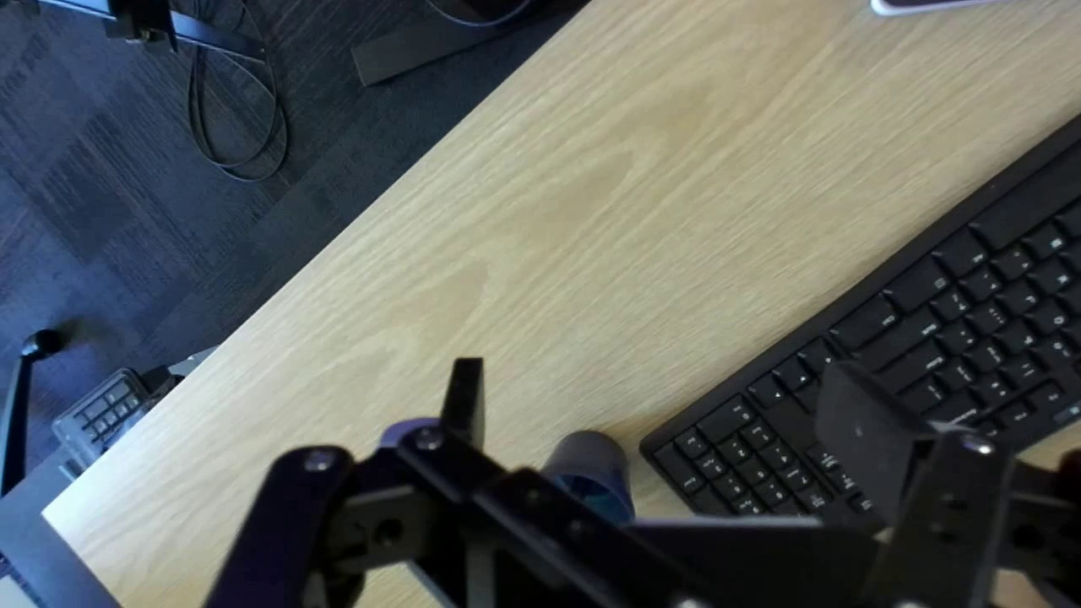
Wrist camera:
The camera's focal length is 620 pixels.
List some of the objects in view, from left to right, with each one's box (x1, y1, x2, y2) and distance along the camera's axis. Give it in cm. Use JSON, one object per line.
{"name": "black cable", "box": [187, 0, 289, 182], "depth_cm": 119.0}
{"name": "purple object", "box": [542, 431, 634, 524], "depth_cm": 38.4}
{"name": "black keyboard", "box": [640, 117, 1081, 529], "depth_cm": 36.6}

